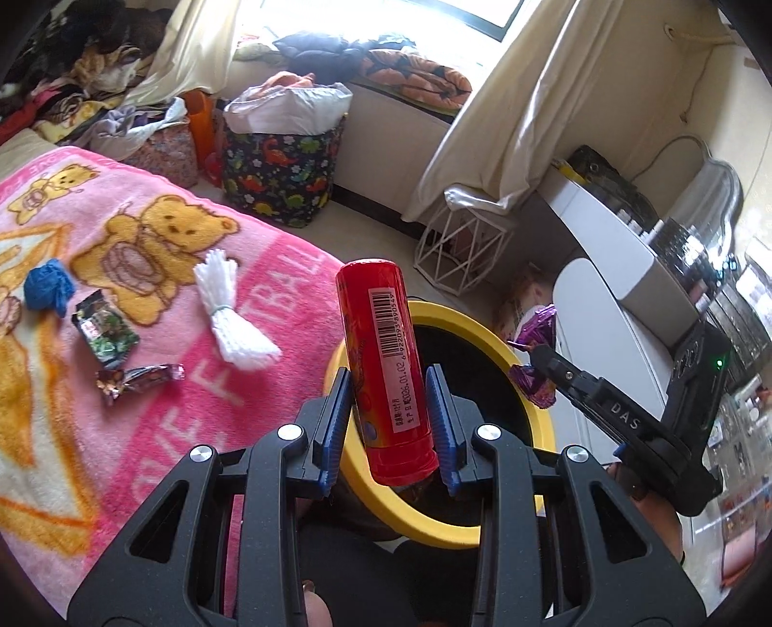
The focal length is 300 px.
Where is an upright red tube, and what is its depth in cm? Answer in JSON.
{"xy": [384, 367], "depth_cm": 10.8}
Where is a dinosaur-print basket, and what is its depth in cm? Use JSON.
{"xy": [280, 174], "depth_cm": 101.4}
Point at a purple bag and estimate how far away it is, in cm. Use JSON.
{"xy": [536, 330], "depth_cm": 21.2}
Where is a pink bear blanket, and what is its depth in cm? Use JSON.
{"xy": [159, 270], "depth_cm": 26.0}
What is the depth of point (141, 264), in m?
0.249
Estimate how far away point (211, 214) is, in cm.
34.6
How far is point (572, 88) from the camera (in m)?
0.761
